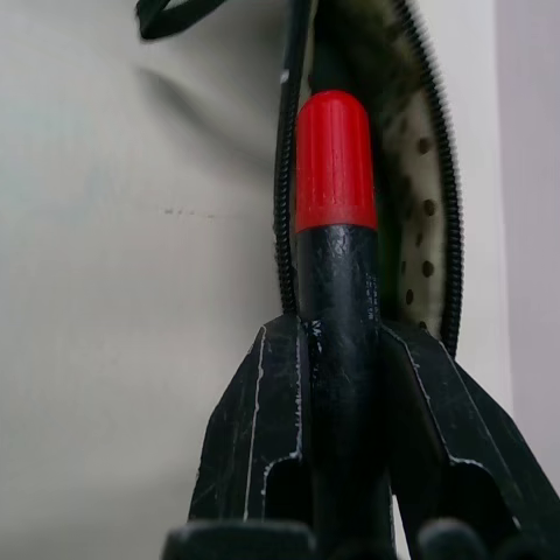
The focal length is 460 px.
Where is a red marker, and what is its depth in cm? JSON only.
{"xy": [334, 188], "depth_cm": 9.9}
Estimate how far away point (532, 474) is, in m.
0.059
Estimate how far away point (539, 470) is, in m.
0.060
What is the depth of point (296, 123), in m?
0.114
